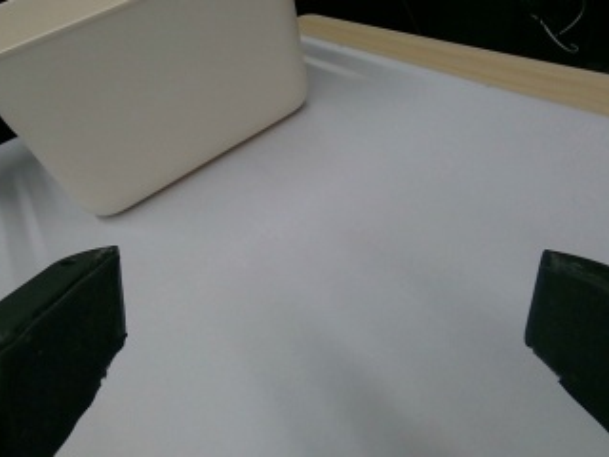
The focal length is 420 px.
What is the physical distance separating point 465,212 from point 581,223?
6.5cm

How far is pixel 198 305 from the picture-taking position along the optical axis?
0.867 feet

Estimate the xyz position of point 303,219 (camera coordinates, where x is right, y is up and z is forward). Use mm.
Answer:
(-1, 6, 302)

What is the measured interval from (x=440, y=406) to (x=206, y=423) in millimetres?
116

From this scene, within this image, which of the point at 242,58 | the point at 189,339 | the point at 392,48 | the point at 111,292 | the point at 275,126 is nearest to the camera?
the point at 111,292

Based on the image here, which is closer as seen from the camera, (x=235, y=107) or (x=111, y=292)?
(x=111, y=292)

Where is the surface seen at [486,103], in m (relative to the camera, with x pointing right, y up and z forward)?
(0.156, 0.107, 0.363)

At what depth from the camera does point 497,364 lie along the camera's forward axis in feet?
0.676

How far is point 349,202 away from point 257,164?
99 millimetres

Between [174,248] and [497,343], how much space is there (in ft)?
0.726

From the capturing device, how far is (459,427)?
188 millimetres

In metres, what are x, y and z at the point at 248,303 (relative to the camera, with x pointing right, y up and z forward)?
(-0.035, -0.047, 0.258)

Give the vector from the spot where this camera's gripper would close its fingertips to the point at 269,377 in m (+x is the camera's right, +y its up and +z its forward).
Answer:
(-0.022, -0.074, 0.109)

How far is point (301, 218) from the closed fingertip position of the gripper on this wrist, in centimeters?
19.2

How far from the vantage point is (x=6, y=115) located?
10.50 inches

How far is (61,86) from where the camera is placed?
265 mm

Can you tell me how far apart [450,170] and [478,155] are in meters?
0.027

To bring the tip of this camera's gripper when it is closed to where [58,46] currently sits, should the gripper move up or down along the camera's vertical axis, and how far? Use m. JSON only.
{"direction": "up", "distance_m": 0.121}

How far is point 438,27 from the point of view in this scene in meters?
1.370

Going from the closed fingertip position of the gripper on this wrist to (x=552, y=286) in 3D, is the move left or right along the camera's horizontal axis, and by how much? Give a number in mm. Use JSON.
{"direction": "right", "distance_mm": 44}

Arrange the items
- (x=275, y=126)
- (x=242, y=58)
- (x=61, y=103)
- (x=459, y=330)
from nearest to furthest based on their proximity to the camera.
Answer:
(x=459, y=330), (x=61, y=103), (x=242, y=58), (x=275, y=126)

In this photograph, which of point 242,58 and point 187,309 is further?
point 242,58

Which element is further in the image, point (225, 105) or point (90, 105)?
point (225, 105)

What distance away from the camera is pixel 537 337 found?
0.280 feet

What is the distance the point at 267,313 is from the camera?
0.251 meters

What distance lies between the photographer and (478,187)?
11.55 inches

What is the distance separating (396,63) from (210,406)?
383mm
